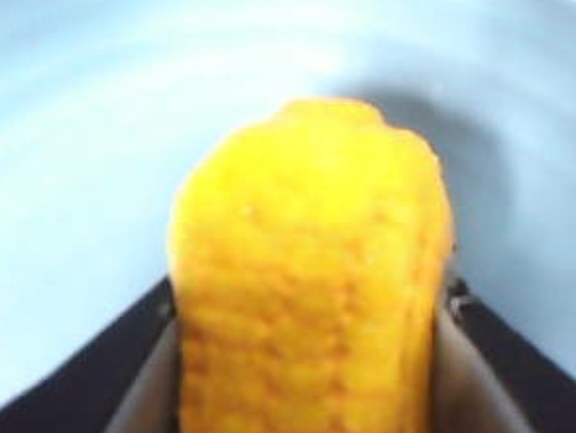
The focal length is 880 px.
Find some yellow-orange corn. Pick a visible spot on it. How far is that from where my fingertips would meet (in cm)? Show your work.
Where the fingertips would meet: pixel (307, 296), depth: about 13.4 cm
Yellow-orange corn: pixel (313, 235), depth: about 11.2 cm
Ahead = object depth - fingertip depth = 11.2 - 13.4 = -2.2 cm
Right of the fingertips: about 0.1 cm
Down from the fingertips: about -1.2 cm
Distance = sqrt(ahead^2 + right^2 + down^2) = sqrt((-2.2)^2 + 0.1^2 + (-1.2)^2) = 2.5 cm
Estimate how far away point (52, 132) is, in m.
0.155
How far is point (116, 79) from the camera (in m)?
0.154
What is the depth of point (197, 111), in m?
0.153
